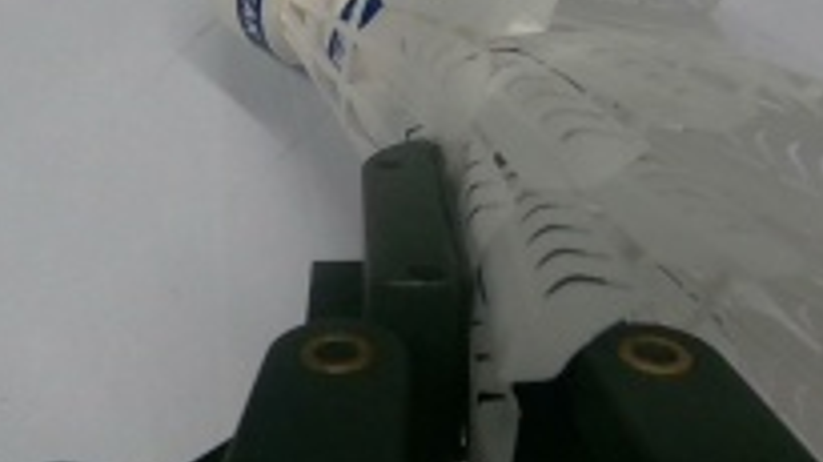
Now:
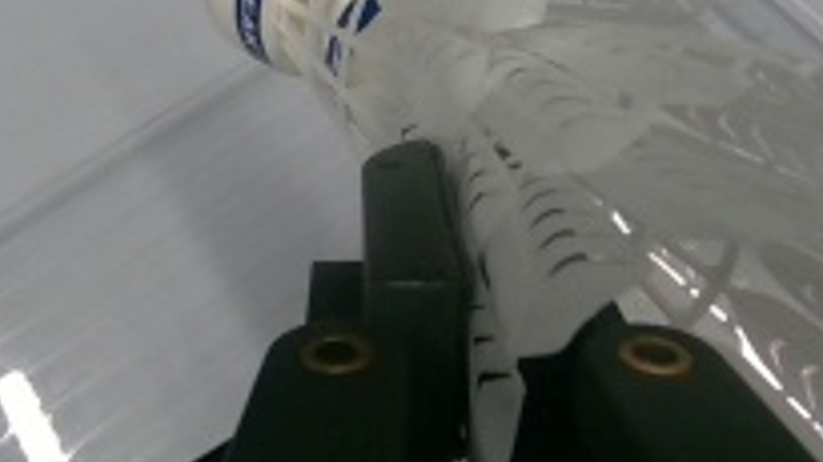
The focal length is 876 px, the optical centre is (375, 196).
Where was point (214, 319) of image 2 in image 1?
out of view
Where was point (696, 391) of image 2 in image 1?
on the gripper
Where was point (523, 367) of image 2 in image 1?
on the gripper
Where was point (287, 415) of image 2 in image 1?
on the gripper
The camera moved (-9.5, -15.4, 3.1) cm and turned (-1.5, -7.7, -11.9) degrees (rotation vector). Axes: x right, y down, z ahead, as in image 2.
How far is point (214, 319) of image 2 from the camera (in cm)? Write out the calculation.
Match in image 1: out of view, so can't triangulate
Depth by eye ≈ 19.3 cm
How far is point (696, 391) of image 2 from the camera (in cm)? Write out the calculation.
Match in image 1: it moves with the camera, so can't triangulate
Depth by eye ≈ 6.9 cm
